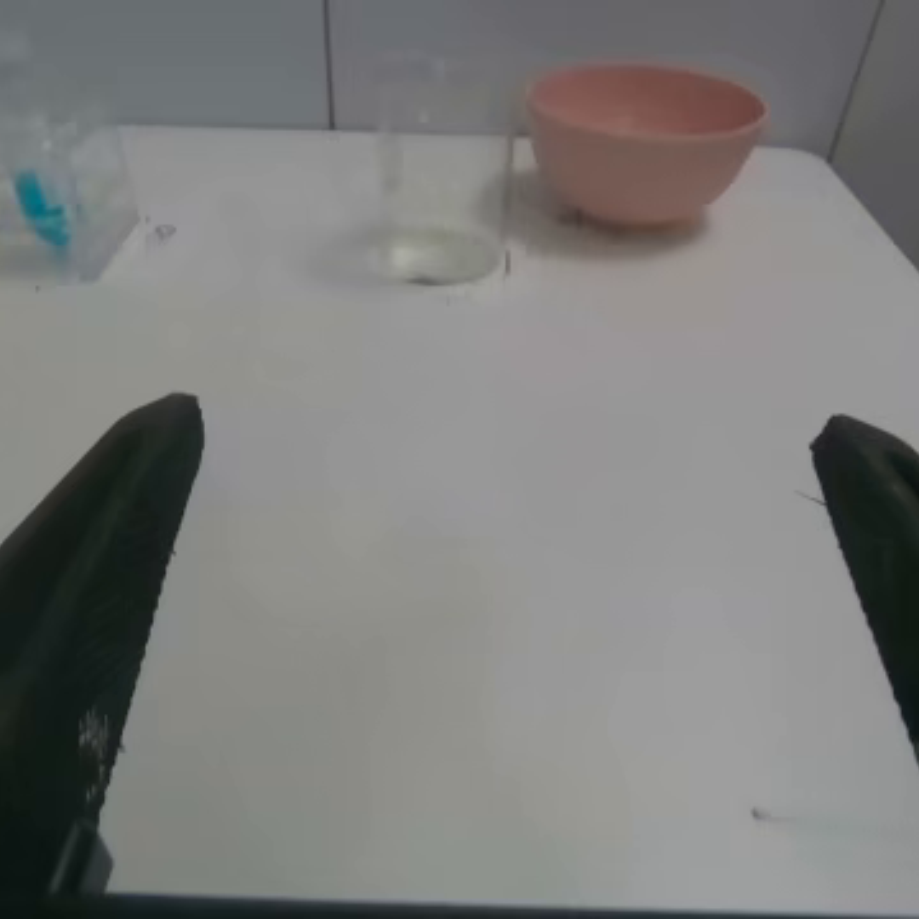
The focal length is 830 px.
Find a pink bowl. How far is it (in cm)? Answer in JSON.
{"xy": [675, 111], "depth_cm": 56.7}
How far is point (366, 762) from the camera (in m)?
0.252
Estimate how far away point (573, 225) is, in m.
0.537
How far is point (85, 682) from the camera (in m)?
0.084
